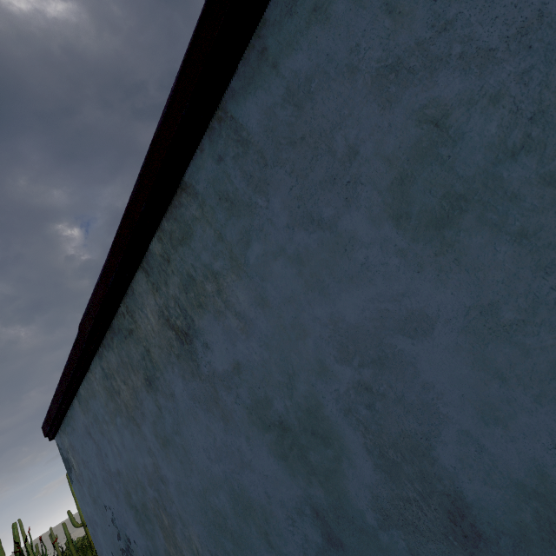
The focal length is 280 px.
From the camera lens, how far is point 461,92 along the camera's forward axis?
0.84m

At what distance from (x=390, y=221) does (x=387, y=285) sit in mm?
237

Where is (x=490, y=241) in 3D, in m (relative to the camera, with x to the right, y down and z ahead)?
(0.65, -0.11, 0.85)

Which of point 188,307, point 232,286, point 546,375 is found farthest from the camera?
point 188,307

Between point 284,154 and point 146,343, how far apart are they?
5.87 ft

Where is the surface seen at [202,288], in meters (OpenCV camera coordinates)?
(-0.46, 0.07, 1.69)

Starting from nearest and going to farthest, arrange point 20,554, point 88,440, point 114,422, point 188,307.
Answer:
1. point 188,307
2. point 114,422
3. point 88,440
4. point 20,554

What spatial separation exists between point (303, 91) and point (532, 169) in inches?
32.9

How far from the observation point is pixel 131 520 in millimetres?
2922

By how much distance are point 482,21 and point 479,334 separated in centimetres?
92

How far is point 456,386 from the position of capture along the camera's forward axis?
96cm

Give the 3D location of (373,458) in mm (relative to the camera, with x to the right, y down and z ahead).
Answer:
(409, 767, 1184)

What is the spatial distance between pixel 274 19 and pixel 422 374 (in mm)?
1542

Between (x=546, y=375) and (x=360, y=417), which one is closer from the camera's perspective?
(x=546, y=375)

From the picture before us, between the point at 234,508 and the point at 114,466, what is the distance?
1958 mm

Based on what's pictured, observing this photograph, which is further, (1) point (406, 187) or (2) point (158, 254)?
(2) point (158, 254)

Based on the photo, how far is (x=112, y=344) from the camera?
2.56 metres

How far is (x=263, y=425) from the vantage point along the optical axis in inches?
61.0

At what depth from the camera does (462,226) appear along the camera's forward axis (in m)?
0.89

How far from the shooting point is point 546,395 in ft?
2.71

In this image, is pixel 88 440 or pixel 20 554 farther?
pixel 20 554

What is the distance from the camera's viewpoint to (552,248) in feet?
2.54

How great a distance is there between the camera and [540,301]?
2.64 feet
